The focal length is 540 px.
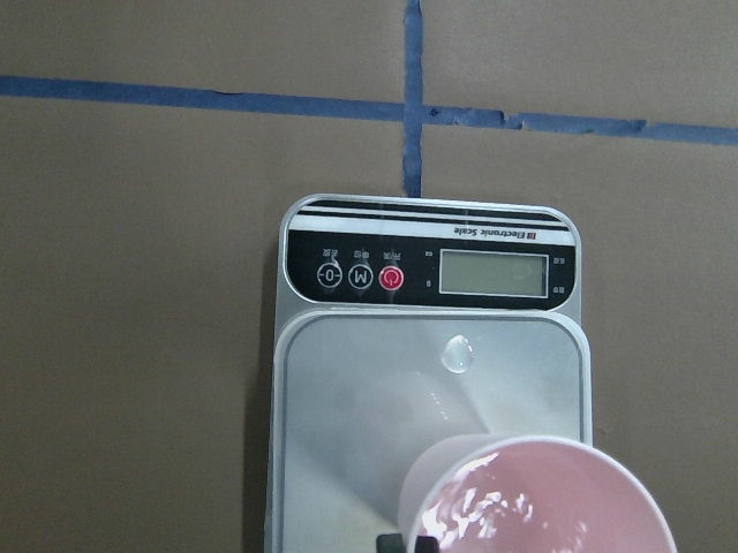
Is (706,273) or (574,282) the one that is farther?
(706,273)

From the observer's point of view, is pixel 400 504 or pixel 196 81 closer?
pixel 400 504

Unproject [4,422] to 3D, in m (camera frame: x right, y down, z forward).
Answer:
(-0.172, 0.067, 0.251)

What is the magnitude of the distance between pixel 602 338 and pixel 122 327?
0.246 metres

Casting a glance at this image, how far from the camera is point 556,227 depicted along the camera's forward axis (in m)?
0.268

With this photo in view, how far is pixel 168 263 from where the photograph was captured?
26.4 cm

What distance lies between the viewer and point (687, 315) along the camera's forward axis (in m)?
0.295

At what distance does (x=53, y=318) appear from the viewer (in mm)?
256

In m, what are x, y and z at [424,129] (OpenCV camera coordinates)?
(0.029, -0.079, 0.283)

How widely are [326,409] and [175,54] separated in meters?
0.191

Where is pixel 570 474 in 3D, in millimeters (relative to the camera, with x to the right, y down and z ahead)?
(80, 78, 215)

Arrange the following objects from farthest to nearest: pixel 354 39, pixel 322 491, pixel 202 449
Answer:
pixel 354 39, pixel 202 449, pixel 322 491

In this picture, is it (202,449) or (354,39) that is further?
(354,39)

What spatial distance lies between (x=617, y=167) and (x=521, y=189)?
57 mm

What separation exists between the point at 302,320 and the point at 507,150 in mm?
145

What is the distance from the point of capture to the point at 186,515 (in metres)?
0.258

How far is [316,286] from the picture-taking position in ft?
0.830

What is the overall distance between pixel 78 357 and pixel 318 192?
14.1cm

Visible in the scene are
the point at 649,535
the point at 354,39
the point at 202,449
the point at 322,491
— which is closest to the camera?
the point at 649,535

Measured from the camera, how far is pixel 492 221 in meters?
0.265

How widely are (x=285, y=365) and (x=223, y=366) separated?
1.82 inches

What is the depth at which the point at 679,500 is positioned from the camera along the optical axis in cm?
28.9

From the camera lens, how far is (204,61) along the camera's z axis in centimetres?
27.2
